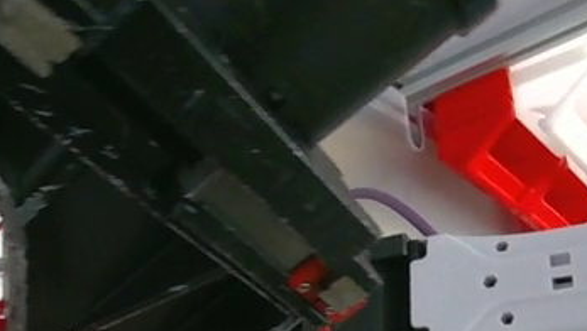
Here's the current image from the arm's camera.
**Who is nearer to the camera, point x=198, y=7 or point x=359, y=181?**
Point x=198, y=7

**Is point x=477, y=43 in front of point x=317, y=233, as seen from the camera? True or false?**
False

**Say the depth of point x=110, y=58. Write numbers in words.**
Four inches

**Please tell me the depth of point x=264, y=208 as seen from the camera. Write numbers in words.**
Five inches

